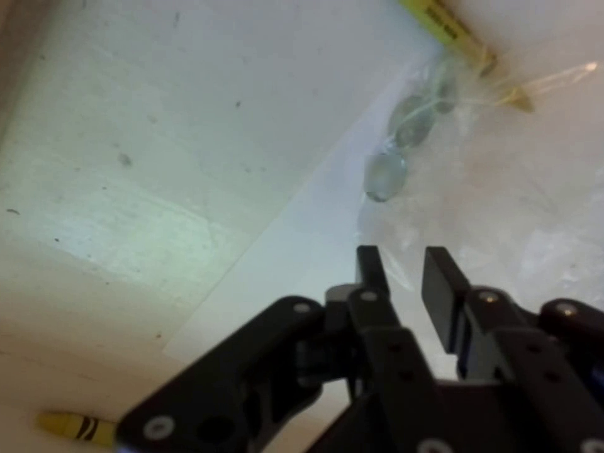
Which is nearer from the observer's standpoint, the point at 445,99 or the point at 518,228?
the point at 445,99

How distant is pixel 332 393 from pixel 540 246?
117 millimetres

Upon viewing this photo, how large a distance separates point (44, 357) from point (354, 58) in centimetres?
16.4

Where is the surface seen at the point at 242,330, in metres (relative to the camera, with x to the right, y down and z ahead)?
(-0.014, 0.025, 0.111)

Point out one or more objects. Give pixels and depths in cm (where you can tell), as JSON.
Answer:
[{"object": "clear plastic bag", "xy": [514, 189]}, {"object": "white paper sheet", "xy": [287, 270], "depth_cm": 18.3}, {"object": "yellow crayon", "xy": [446, 26], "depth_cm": 13.9}]

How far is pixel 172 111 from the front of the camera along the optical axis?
0.146 meters

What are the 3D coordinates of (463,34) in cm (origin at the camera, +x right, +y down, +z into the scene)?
(5.0, -5.9, 14.1)

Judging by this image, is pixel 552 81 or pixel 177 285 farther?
pixel 177 285

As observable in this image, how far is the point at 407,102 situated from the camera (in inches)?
6.06

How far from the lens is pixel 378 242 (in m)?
0.182

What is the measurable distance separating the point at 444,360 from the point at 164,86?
0.575 ft

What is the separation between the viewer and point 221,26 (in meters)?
0.135

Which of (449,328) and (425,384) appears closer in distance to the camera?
(425,384)

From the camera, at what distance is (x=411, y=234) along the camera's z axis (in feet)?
0.601

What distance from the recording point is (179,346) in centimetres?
19.5

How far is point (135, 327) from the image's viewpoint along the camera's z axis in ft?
0.611

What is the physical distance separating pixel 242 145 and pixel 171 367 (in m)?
0.105

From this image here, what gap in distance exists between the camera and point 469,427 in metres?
0.082
